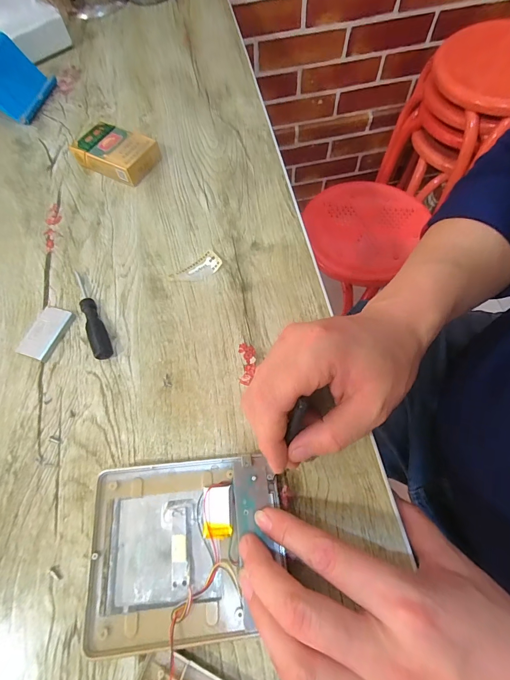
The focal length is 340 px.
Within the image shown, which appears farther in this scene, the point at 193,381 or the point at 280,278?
the point at 280,278

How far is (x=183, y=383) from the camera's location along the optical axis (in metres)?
0.29

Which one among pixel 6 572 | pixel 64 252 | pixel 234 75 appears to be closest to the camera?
pixel 6 572

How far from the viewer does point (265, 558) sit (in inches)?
7.93

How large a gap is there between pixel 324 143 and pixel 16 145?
0.88m

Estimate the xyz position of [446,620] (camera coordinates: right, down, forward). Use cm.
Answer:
(9.4, 13.7, 16.7)

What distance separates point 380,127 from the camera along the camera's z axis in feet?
3.42

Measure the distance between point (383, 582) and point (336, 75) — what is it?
1.08m

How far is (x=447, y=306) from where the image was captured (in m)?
0.25

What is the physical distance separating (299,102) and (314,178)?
0.26 m

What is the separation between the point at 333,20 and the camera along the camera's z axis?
764 mm

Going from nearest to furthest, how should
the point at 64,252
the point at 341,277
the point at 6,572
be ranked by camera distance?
the point at 6,572 < the point at 64,252 < the point at 341,277

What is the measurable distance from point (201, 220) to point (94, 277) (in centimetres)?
12.3

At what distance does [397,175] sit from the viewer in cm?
123.3

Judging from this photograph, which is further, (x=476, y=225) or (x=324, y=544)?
(x=476, y=225)

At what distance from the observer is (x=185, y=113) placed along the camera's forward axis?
44.2cm

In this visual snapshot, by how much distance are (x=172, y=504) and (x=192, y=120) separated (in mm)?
442

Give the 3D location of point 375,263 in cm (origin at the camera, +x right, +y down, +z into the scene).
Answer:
(24.8, -15.8, 70.7)

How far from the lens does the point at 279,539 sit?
0.701 ft

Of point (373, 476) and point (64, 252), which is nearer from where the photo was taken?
point (373, 476)

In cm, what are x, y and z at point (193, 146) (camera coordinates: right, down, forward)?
(-7.4, -23.4, 41.3)

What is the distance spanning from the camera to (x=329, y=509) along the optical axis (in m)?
0.24

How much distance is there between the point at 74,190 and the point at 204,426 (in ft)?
1.04
